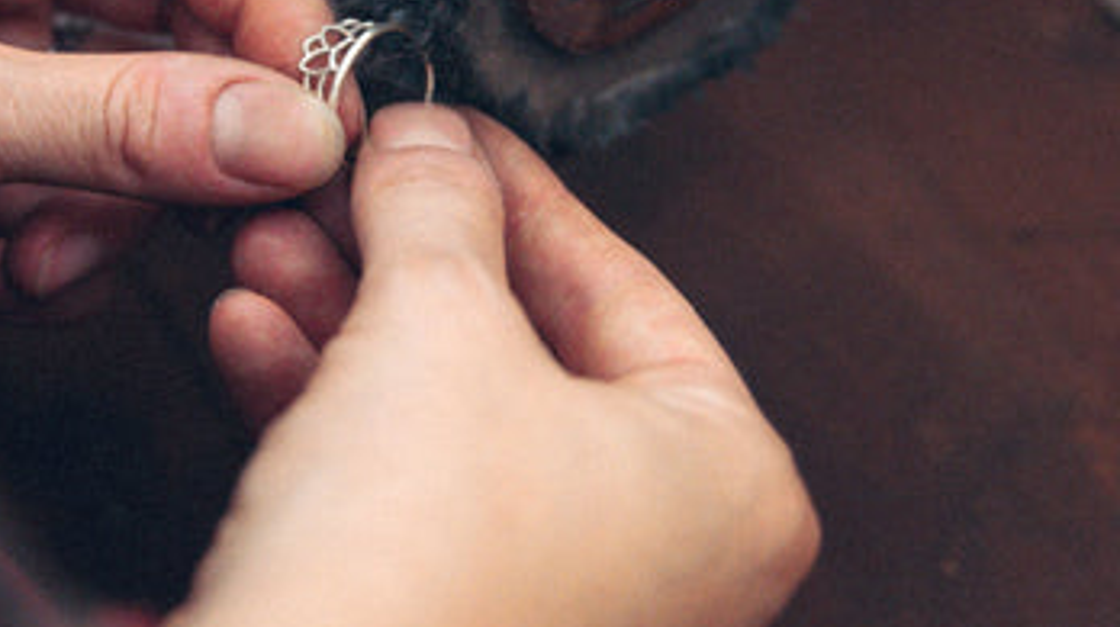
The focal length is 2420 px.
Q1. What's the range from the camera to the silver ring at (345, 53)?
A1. Approx. 371 millimeters.

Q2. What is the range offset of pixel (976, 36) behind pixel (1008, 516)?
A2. Approx. 80 millimeters.

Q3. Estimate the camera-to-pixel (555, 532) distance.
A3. Approx. 304 millimeters.

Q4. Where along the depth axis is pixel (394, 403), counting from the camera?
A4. Approx. 308 millimeters.

